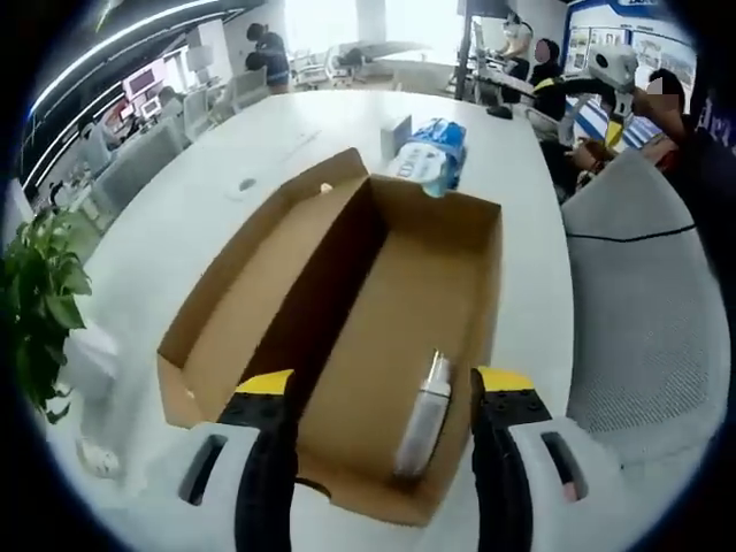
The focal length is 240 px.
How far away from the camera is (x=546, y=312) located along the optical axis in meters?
0.25

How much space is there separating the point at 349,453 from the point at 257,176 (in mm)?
499

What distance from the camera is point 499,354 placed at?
22.7 cm

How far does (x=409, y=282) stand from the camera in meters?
0.28

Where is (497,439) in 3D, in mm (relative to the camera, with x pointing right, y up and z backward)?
(37, -54, -55)

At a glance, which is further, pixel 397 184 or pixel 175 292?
pixel 175 292

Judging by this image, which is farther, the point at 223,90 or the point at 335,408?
the point at 223,90

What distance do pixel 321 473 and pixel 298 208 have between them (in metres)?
0.33

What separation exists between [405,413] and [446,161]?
32.2cm

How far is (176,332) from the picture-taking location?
203mm

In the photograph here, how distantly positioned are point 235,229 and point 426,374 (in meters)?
0.35

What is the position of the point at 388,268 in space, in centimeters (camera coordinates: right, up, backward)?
(1.2, -0.2, -29.2)

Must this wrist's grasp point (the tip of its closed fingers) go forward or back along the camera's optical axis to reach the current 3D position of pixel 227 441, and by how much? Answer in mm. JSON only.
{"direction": "back", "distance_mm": 74}

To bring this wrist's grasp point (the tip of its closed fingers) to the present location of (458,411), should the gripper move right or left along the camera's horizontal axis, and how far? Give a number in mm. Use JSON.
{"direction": "right", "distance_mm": 65}

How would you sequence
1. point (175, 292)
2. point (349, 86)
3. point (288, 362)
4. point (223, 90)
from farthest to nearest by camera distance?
point (349, 86), point (223, 90), point (175, 292), point (288, 362)

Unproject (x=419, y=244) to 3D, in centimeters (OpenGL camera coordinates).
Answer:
(5.2, 2.9, -31.0)

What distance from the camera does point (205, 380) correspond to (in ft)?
0.54

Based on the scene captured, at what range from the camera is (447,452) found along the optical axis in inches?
5.20

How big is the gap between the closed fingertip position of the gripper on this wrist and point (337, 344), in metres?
0.12

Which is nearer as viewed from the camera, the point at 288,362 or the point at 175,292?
the point at 288,362

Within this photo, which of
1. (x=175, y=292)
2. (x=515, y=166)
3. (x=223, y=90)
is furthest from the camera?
(x=223, y=90)

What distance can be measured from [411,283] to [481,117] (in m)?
0.64

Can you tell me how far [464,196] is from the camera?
0.24 meters

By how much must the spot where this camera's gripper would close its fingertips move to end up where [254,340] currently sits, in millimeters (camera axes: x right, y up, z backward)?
(-89, -4, -34)

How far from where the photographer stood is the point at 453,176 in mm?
367

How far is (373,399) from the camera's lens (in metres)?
0.21

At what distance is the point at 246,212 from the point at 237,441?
15.71 inches
